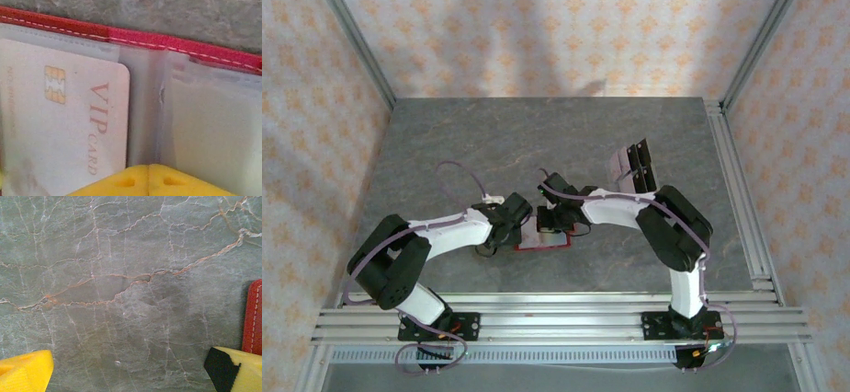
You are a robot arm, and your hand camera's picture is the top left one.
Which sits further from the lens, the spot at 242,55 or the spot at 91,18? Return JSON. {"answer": "spot at 91,18"}
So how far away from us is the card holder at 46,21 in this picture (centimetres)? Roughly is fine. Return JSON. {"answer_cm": 10}
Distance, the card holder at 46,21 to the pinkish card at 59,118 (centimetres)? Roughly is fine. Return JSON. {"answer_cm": 3}
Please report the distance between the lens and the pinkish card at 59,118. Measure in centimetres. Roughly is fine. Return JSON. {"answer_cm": 11}
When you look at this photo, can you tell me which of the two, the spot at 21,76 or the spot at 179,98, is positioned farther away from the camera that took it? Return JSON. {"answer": "spot at 21,76"}
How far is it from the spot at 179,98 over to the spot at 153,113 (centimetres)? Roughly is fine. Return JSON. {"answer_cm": 1}
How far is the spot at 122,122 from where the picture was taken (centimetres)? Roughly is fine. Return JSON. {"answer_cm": 10}
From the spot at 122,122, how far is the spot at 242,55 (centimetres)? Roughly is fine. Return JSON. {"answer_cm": 4}
